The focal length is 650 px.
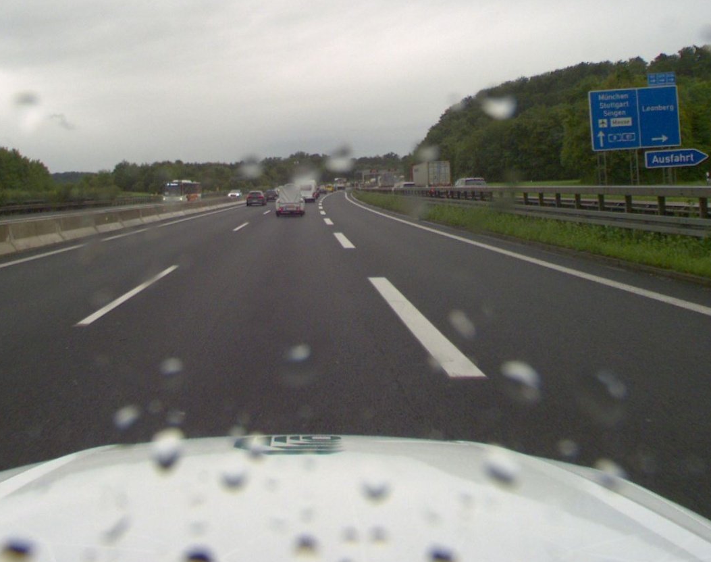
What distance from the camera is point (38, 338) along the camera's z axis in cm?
671

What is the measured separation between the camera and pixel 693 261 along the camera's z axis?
11583 millimetres

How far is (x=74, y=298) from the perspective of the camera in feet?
30.3

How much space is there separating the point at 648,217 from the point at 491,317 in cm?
699

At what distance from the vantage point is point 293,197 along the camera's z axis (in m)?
37.1

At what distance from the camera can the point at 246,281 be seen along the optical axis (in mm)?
11272

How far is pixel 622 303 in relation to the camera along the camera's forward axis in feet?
29.5

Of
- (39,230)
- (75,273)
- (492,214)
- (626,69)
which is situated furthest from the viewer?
(626,69)

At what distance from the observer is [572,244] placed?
15954 mm

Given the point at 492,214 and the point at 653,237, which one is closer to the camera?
the point at 653,237

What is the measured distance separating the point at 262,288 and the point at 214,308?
1.96 metres

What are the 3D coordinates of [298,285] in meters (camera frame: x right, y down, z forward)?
(-0.95, 0.05, 10.46)

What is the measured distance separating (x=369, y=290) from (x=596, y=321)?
3.44 m

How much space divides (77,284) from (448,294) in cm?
618

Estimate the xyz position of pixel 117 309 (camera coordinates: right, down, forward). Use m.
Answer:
(-3.17, 0.37, 8.47)

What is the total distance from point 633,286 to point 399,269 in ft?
13.3

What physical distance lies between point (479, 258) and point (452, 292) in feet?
15.5

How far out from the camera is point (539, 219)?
19.8 meters

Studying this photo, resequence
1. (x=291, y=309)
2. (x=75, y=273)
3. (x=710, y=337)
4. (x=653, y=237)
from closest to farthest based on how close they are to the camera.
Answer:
(x=710, y=337) → (x=291, y=309) → (x=75, y=273) → (x=653, y=237)

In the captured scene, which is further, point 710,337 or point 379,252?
point 379,252

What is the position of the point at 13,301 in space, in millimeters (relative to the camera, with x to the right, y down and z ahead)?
(-4939, 311, 9013)

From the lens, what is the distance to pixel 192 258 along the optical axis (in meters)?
15.1

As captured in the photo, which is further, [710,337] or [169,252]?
[169,252]
